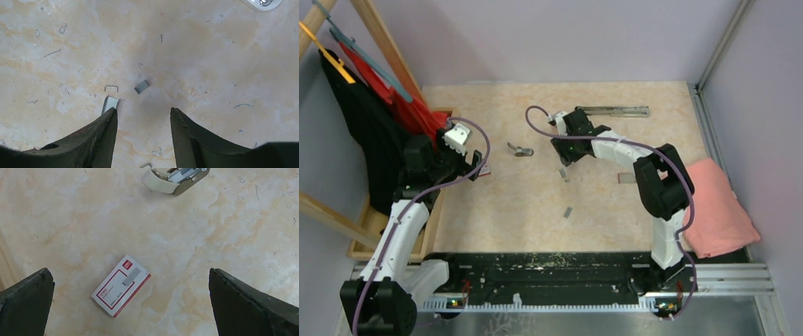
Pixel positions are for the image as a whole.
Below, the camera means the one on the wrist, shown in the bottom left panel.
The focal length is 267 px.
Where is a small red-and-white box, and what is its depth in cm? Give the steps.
Pixel: (121, 285)
Edge pixels: (102, 307), (139, 264)
Span in pixels = sqrt((139 - 102)**2 + (307 - 264)**2) = 57 px
Real span ~ 6.7 cm
Distance from the camera = focal length * real span / span in pixels = 267 * 6.7 / 57 = 31.4 cm
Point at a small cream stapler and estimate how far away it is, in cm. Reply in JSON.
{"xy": [177, 175], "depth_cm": 34.1}
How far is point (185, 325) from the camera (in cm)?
30.6
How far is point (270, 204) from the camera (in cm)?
32.9
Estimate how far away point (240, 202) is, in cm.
33.6
